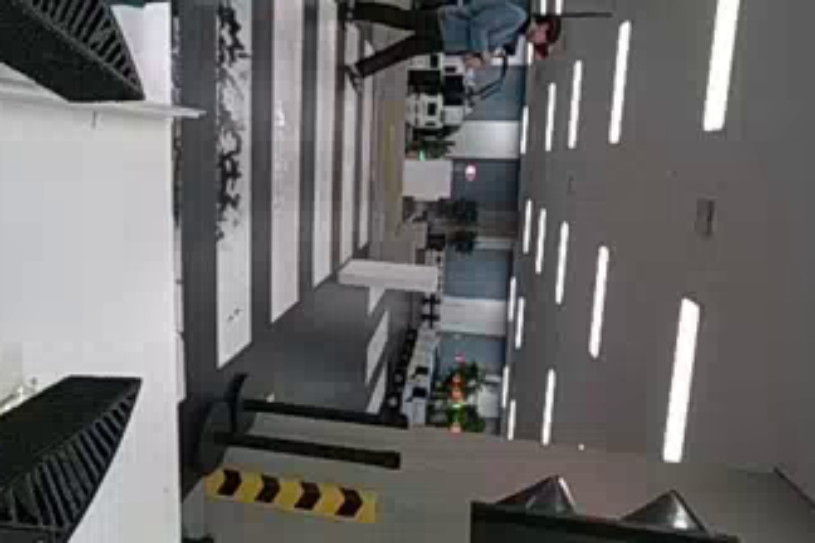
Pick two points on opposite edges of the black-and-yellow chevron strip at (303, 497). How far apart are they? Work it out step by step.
Actual span ≈ 77.7 cm
Edges: (207, 481), (375, 509)
Apparent span = √((375 − 207)² + (509 − 481)²) = 170 px
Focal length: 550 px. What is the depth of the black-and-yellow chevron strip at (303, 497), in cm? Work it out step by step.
Distance from the camera = focal length × actual span ÷ apparent span = 550 × 77.7 ÷ 170 = 251.4 cm
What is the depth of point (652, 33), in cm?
490.8
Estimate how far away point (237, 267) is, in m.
2.760
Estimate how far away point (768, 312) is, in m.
2.820
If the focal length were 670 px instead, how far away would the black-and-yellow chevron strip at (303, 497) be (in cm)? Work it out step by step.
Distance from the camera = focal length × actual span ÷ apparent span = 670 × 77.7 ÷ 170 = 306.2 cm
